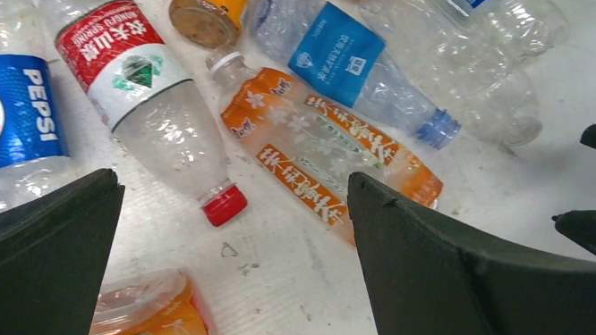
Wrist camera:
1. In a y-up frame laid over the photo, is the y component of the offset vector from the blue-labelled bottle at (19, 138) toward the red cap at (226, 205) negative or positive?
Negative
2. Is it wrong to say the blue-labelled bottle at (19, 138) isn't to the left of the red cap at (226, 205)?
Yes
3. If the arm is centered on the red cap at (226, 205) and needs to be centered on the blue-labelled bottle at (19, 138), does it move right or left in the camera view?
Left
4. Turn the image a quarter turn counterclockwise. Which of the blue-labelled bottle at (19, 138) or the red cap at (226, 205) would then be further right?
The red cap
